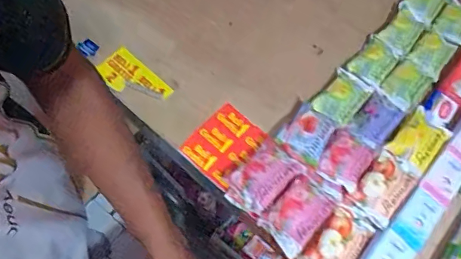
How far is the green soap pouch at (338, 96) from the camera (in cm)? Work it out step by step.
Opposite edges: (357, 77), (326, 116)
Actual size ≈ 8.1 cm
Apparent size = sqrt((357 - 326)^2 + (116 - 77)^2) = 50 px
Focal length ≈ 430 px
Depth = focal length * actual size / apparent size = 430 * 8.1 / 50 = 69.7 cm
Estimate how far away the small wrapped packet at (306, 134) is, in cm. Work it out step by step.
Opposite edges: (323, 114), (293, 156)
Actual size ≈ 7.7 cm
Apparent size = sqrt((323 - 293)^2 + (156 - 114)^2) = 52 px
Depth = focal length * actual size / apparent size = 430 * 7.7 / 52 = 63.7 cm
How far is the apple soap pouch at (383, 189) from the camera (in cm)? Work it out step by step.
Opposite edges: (405, 160), (362, 215)
Actual size ≈ 10.1 cm
Apparent size = sqrt((405 - 362)^2 + (215 - 160)^2) = 70 px
Depth = focal length * actual size / apparent size = 430 * 10.1 / 70 = 62.0 cm
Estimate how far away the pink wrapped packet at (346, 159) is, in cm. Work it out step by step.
Opposite edges: (360, 138), (333, 182)
Actual size ≈ 7.6 cm
Apparent size = sqrt((360 - 333)^2 + (182 - 138)^2) = 52 px
Depth = focal length * actual size / apparent size = 430 * 7.6 / 52 = 62.8 cm
